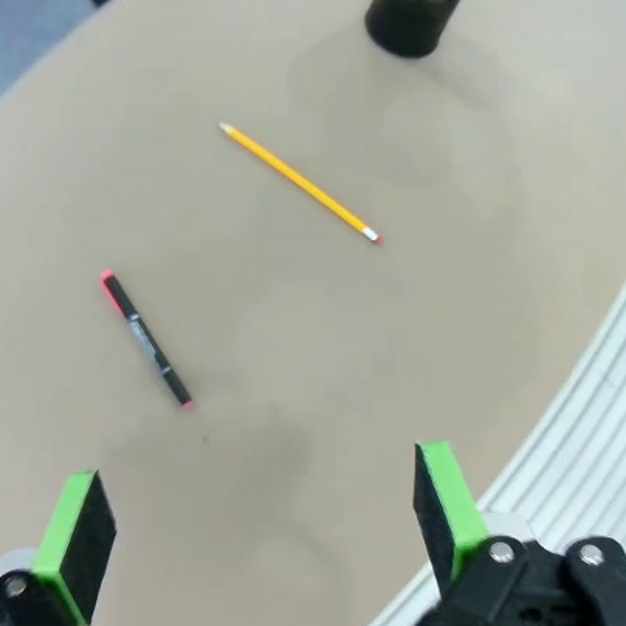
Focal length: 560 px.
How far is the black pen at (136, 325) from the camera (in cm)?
48.0
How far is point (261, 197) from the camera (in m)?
0.495
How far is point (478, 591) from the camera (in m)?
0.088
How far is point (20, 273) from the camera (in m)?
0.480
